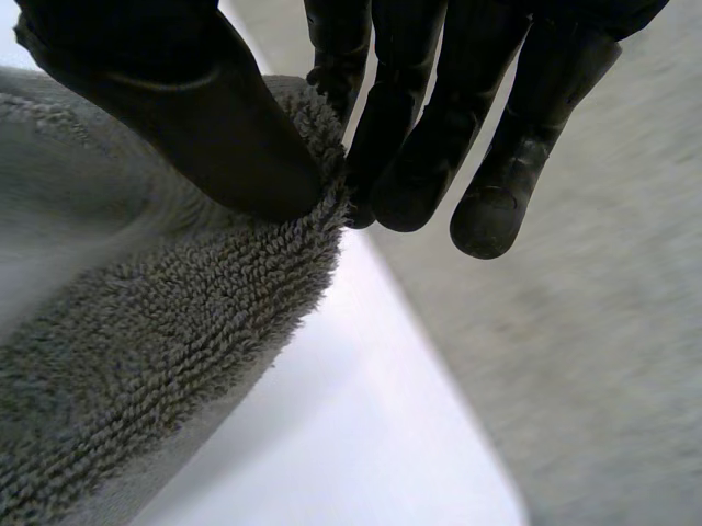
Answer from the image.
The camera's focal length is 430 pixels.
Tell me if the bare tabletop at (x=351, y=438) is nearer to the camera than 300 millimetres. no
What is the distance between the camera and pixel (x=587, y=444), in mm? 534 millimetres
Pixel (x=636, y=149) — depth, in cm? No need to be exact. 47 centimetres
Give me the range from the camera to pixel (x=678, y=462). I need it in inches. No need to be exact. 19 inches
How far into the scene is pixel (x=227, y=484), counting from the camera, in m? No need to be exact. 0.30 metres
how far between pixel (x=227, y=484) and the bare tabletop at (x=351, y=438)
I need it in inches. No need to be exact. 5 inches
